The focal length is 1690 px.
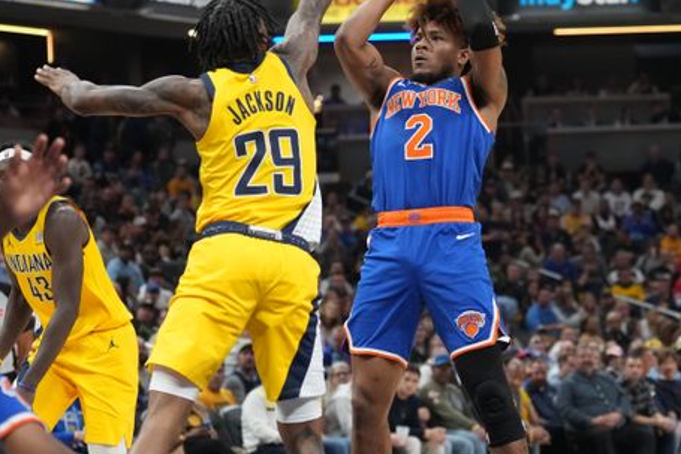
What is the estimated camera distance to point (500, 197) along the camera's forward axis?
27.1 meters

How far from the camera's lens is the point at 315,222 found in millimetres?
5978

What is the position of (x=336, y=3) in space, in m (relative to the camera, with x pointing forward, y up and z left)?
(28.15, 3.70, 0.08)

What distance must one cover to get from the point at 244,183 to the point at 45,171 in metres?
1.70

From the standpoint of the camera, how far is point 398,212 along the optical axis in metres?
6.45

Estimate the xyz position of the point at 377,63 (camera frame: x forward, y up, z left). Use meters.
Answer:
(6.58, 0.63, -0.14)

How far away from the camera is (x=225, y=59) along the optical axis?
5992 millimetres

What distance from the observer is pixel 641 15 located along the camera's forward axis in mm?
30364

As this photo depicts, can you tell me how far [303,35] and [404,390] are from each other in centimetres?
816

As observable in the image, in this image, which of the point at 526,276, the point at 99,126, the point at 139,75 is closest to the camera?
the point at 526,276

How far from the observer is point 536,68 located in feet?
113

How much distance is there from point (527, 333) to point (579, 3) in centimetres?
1145

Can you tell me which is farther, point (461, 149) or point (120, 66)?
point (120, 66)

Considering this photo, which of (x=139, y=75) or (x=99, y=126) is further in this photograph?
(x=139, y=75)

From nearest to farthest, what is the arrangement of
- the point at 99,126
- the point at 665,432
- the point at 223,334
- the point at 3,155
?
the point at 223,334 → the point at 3,155 → the point at 665,432 → the point at 99,126

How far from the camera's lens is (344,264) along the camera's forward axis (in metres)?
21.4

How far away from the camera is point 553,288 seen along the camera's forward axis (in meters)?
21.4

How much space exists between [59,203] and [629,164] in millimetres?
25443

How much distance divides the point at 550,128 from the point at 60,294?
25246mm

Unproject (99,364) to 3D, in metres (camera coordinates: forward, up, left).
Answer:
(7.23, -0.59, 1.04)

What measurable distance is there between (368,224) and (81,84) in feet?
60.0

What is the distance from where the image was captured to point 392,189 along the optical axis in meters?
6.47

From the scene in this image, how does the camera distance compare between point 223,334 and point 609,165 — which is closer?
point 223,334
